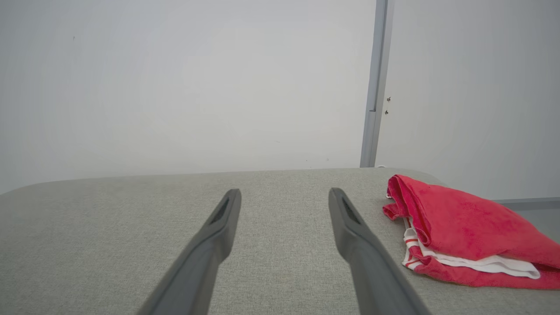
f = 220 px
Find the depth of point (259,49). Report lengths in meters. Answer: 0.555
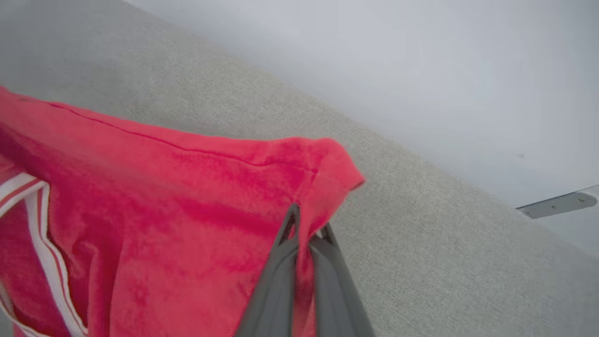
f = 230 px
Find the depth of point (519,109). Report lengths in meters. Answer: 0.308
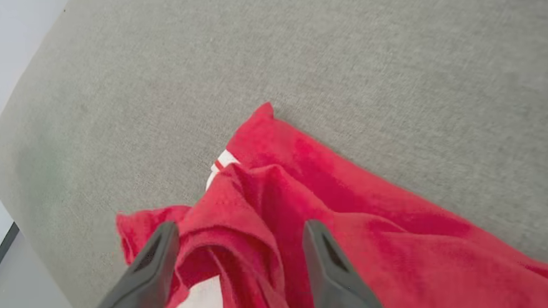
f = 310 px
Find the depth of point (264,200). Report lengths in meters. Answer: 0.172
